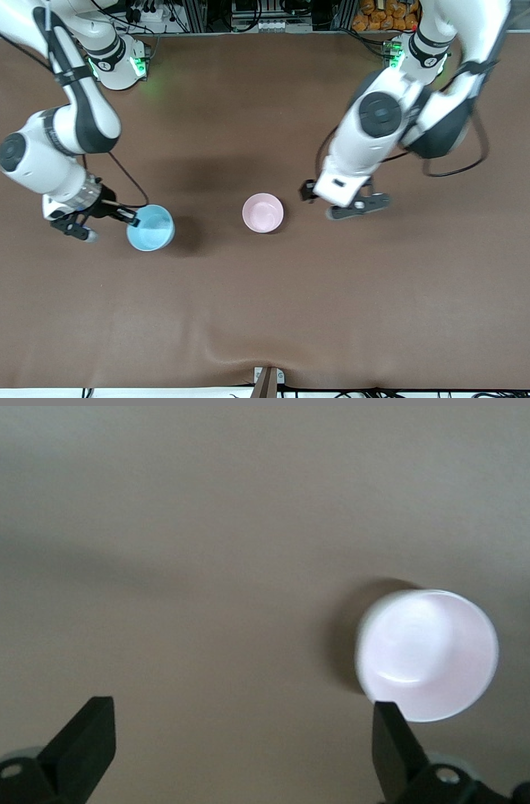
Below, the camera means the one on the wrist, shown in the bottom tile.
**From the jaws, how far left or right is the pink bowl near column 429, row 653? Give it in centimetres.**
15.6 centimetres to the right

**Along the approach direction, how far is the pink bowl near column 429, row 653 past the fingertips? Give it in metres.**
~0.241 metres

